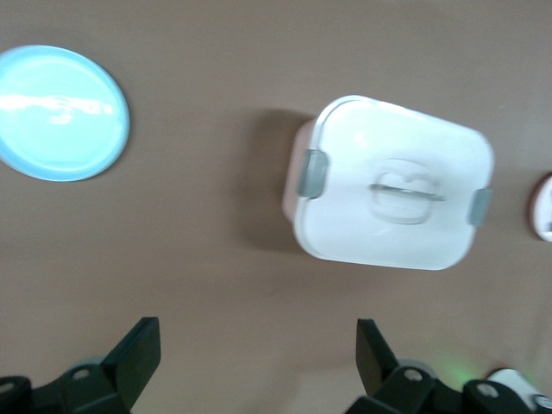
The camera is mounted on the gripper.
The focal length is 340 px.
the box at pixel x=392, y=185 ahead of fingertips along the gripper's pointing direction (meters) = 0.348
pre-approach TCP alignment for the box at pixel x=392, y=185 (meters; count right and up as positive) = [0.181, 0.070]
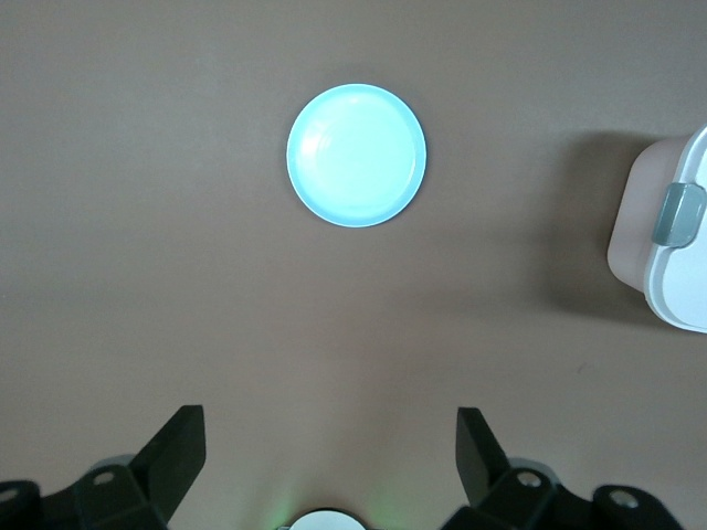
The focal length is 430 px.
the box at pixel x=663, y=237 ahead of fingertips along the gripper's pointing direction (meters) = 0.286
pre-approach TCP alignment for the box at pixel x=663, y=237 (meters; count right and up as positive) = [0.329, 0.071]
